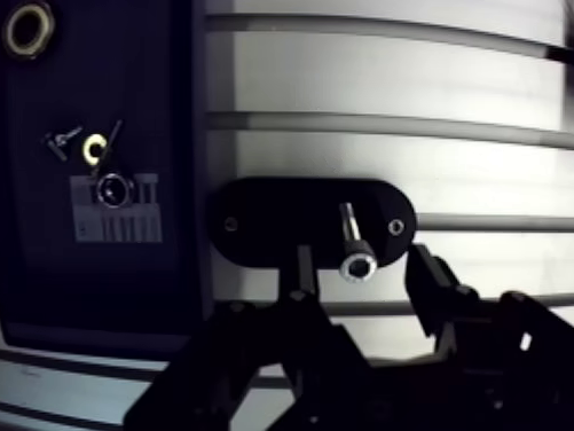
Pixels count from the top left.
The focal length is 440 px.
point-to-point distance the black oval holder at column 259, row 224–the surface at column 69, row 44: 138 mm
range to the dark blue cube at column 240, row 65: not visible
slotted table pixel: column 398, row 91
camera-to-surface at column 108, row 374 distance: 250 mm
